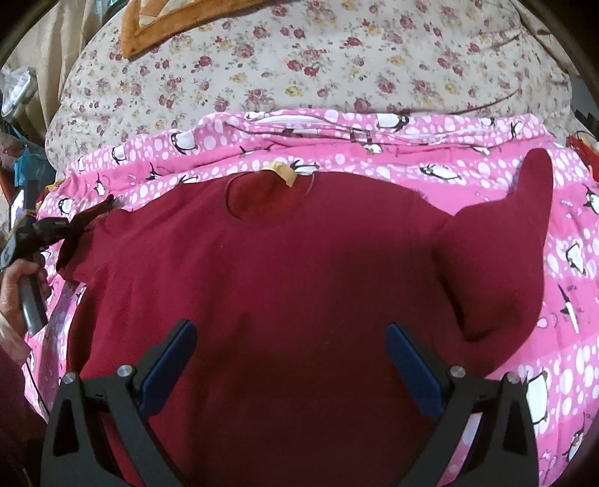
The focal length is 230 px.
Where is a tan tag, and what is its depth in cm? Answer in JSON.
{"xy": [285, 172], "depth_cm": 24.0}
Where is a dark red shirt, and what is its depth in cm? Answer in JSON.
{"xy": [291, 270], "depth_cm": 17.3}
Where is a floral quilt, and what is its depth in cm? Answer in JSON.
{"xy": [300, 64], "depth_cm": 26.3}
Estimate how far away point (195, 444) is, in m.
0.101
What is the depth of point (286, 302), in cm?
15.7
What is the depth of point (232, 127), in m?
0.296
